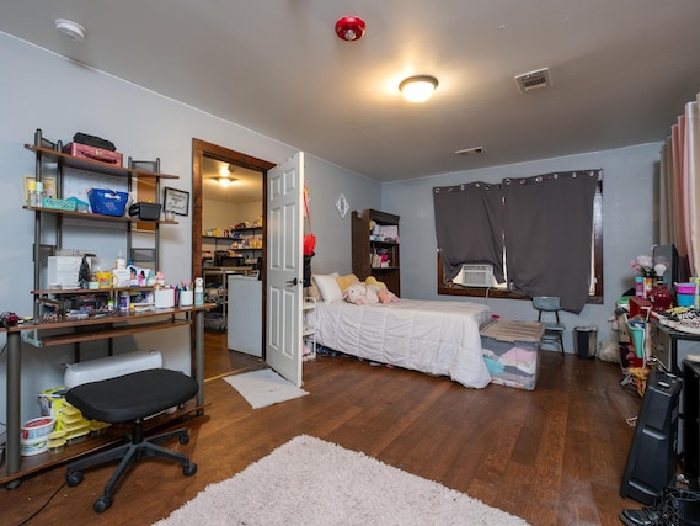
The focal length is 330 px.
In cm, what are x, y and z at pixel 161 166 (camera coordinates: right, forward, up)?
(-153, 267, 78)

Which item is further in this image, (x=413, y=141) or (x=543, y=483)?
(x=413, y=141)

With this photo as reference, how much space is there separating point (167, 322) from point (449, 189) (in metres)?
4.10

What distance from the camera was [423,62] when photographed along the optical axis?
7.34ft

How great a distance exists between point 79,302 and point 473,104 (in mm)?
3231

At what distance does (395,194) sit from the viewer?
5623 millimetres

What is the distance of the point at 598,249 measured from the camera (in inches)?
163

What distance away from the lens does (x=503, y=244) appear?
4645 mm

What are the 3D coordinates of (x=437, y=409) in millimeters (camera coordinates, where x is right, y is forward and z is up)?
(658, 2537, -1109)

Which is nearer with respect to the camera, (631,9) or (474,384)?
(631,9)

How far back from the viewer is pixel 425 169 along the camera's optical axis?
16.0 feet

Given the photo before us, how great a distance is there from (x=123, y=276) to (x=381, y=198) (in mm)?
4296

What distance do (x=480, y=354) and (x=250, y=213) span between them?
571 centimetres

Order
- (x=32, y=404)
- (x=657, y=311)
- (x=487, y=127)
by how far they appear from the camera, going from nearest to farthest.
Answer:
(x=32, y=404)
(x=657, y=311)
(x=487, y=127)

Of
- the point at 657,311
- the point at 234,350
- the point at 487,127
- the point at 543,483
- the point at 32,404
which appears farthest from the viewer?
the point at 234,350

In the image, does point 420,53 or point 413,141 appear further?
point 413,141

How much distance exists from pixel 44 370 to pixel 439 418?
2636 millimetres

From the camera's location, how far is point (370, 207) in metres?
5.40

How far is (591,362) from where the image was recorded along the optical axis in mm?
3807

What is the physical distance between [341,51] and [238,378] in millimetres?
2822

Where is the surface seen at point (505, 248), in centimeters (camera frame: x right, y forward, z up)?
(213, 465, 21)

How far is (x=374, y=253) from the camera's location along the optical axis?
5156 millimetres

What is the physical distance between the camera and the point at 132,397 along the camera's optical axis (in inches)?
62.4
